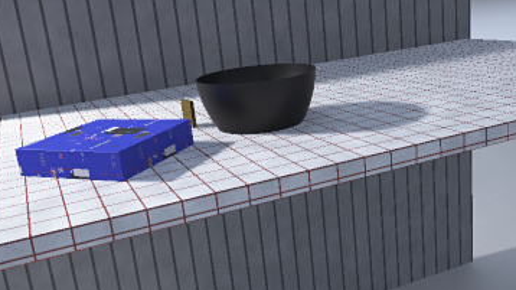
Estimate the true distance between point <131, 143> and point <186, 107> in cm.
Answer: 26
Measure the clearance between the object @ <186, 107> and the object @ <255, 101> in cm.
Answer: 2
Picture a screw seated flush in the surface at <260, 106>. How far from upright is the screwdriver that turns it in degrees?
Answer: 73
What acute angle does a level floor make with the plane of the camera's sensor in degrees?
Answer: 75
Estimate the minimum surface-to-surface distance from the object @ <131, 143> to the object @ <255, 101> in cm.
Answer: 5
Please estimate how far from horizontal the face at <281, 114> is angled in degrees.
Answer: 67
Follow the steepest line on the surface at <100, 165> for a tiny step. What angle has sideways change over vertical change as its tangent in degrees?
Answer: 0
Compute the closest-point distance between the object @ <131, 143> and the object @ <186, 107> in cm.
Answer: 10
